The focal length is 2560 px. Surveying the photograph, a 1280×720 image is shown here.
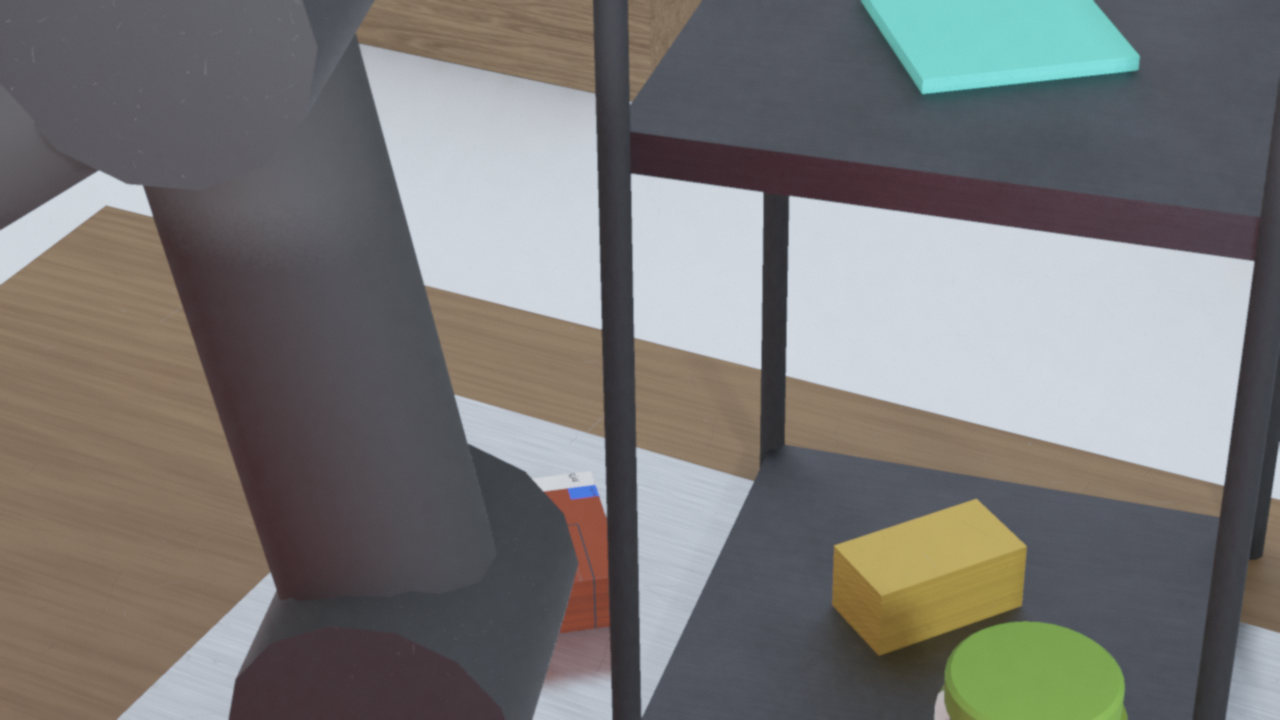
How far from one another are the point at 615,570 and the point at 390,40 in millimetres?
2222

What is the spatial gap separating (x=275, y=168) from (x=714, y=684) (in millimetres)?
428

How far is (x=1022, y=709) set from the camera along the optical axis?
0.932 m

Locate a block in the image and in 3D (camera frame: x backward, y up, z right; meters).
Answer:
(928, 576), at (-1.148, -0.097, 0.130)

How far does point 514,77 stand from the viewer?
3.138m

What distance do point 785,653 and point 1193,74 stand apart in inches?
13.27

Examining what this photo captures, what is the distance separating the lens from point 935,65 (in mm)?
969

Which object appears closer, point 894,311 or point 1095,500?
point 1095,500

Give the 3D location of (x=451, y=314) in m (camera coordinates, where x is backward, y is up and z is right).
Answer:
(-1.440, 0.026, -0.106)

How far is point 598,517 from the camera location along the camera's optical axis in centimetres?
122.5

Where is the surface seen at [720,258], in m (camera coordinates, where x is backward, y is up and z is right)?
(-2.766, 0.110, 0.087)

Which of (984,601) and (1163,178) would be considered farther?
(984,601)

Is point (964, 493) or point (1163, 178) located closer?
point (1163, 178)

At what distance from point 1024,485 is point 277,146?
1.953 ft

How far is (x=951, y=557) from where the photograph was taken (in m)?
1.159

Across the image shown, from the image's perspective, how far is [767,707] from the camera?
1.127 m

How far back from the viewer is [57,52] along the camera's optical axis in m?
0.759

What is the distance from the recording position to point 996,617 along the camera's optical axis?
3.862 ft
